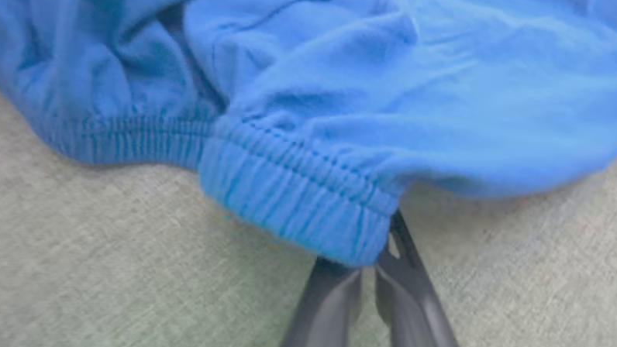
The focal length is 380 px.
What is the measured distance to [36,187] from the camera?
12.0 cm

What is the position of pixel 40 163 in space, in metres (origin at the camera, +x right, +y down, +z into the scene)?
(-0.083, -0.003, 0.125)

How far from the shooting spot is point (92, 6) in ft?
0.425

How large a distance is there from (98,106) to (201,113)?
0.030 metres

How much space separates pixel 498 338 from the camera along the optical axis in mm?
112

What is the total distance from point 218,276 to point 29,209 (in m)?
0.058

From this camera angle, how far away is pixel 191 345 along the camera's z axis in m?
0.101

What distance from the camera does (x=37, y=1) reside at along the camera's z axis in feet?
0.425

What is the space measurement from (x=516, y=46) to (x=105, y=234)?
0.188 m

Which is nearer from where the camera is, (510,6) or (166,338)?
(166,338)

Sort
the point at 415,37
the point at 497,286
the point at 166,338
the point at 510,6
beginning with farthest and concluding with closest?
1. the point at 510,6
2. the point at 415,37
3. the point at 497,286
4. the point at 166,338

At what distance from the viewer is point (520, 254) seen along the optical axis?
0.424 feet

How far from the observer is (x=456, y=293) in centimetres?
11.8

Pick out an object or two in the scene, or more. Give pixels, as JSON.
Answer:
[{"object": "gathered elastic waistband", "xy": [301, 202]}, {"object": "garment", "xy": [323, 51]}]

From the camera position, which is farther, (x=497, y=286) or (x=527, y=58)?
(x=527, y=58)

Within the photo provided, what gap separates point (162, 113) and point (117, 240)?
4.3 centimetres

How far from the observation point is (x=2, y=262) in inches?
4.21

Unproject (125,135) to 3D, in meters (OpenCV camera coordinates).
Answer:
(-0.058, -0.012, 0.128)
